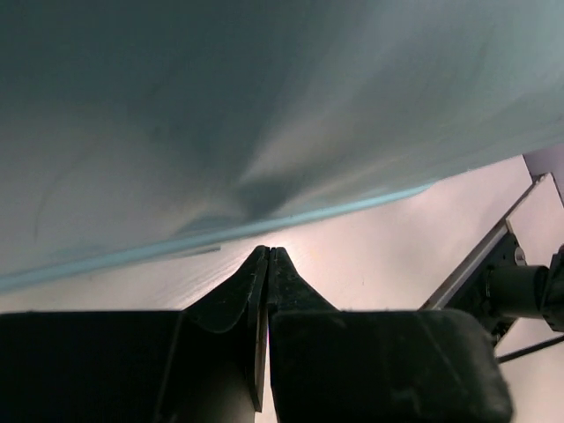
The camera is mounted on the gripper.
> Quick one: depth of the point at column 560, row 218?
0.570 meters
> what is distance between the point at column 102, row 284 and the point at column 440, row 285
0.344 meters
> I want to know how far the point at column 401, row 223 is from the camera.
0.370 meters
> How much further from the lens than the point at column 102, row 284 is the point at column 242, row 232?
0.043 meters
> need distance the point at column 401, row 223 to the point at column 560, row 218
0.396 meters
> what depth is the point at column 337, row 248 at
0.319 meters
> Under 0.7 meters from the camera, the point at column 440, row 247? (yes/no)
yes
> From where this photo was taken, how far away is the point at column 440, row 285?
0.388 meters
